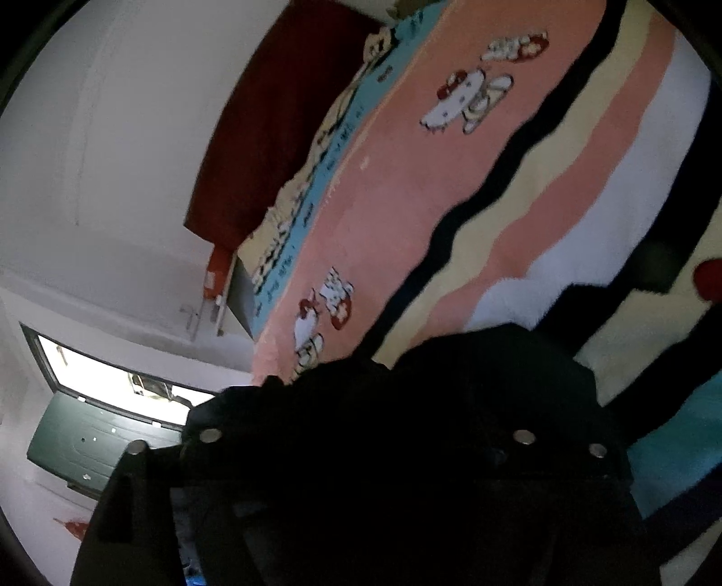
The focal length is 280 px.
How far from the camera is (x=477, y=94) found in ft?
0.938

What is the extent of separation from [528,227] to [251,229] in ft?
4.727

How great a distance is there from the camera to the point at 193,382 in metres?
1.271

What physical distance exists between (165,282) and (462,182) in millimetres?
1680

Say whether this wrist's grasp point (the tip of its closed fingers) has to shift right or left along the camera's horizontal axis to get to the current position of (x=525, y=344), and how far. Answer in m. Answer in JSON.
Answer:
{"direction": "right", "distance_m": 0.101}

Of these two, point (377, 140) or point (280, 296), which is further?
point (280, 296)

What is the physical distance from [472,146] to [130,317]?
1597 millimetres

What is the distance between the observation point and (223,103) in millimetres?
987

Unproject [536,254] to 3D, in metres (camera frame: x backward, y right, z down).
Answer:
(-0.181, 0.129, -0.040)

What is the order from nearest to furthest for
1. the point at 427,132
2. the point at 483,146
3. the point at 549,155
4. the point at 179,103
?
1. the point at 549,155
2. the point at 483,146
3. the point at 427,132
4. the point at 179,103

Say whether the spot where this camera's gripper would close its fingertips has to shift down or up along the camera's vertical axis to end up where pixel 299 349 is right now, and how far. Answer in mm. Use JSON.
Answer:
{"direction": "down", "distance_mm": 52}

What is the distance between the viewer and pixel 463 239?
0.844ft

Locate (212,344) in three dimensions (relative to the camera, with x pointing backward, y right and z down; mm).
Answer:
(-1304, -820, 195)

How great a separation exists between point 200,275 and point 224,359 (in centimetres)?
62.1

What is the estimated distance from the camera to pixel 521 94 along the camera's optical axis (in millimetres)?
215

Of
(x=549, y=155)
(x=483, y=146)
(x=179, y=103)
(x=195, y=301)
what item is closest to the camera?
(x=549, y=155)

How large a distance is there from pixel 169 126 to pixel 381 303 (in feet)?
5.129

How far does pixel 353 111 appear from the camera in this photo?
77.4 centimetres

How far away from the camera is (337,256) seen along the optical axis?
1.771 ft

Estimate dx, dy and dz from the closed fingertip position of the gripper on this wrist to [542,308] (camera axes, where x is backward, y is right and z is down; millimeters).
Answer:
(-40, 122, -36)

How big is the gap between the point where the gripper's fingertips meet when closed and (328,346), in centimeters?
35.7

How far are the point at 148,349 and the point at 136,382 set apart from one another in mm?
1846

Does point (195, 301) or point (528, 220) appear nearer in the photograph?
point (528, 220)

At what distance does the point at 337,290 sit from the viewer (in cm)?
50.1

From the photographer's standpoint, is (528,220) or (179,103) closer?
(528,220)

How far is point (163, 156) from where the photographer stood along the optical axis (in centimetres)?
106.1

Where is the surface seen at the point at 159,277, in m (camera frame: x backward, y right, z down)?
(-1.324, -1.253, -0.180)
